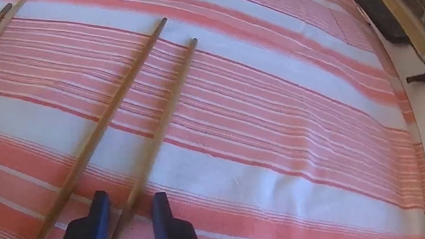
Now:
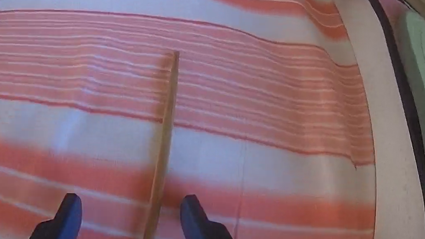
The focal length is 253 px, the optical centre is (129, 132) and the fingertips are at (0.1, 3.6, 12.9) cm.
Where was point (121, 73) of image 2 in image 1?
[325, 148]
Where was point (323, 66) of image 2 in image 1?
[409, 146]
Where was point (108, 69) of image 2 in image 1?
[317, 143]
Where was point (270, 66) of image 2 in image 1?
[387, 147]
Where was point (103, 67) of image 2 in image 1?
[314, 141]
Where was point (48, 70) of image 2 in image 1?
[272, 136]
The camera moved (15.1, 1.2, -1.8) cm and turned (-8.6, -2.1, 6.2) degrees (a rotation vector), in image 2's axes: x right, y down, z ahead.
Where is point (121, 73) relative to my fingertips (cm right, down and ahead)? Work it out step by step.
In image 1: (325, 148)
Lens distortion: too large to triangulate
Depth by eye ≈ 15.3 cm
Right of the camera = (x - centre x) · depth / focal length = (121 - 129) · 15.3 / 253 = -0.5 cm
Down from the camera = (y - centre y) · depth / focal length = (73 - 132) · 15.3 / 253 = -3.6 cm
From the fingertips = (right, down, depth) - fingertips = (-0.5, -3.6, 15.3) - (0.1, 3.6, 12.9) = (-0.6, -7.2, 2.4) cm
Between the fingers? no
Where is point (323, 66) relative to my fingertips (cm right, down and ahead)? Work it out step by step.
In image 1: (409, 146)
Lens distortion: too large to triangulate
Depth by eye ≈ 13.8 cm
Right of the camera ≈ 13.9 cm
Down from the camera ≈ -4.7 cm
From the fingertips = (right, down, depth) - fingertips = (13.9, -4.7, 13.8) - (0.1, 3.6, 12.9) = (13.8, -8.3, 0.9) cm
Between the fingers? no
